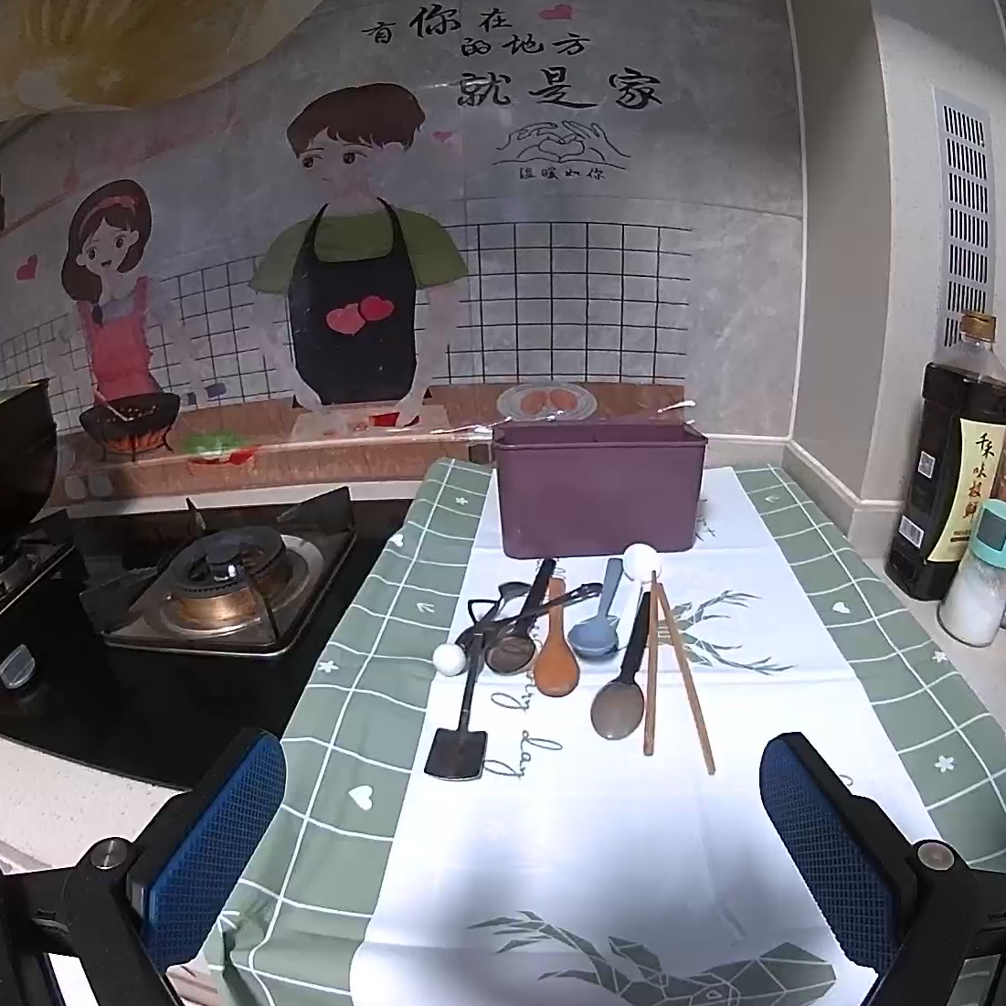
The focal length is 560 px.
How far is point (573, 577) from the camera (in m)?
0.490
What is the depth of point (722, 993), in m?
0.173
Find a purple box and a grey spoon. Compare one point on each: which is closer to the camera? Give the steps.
Purple box: at (597, 487), depth ~ 48.4 cm
Grey spoon: at (617, 709), depth ~ 34.2 cm
Depths: 34.2 < 48.4
Closer: grey spoon
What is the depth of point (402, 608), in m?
0.439
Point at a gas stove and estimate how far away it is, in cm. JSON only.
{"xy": [119, 643], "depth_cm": 39.8}
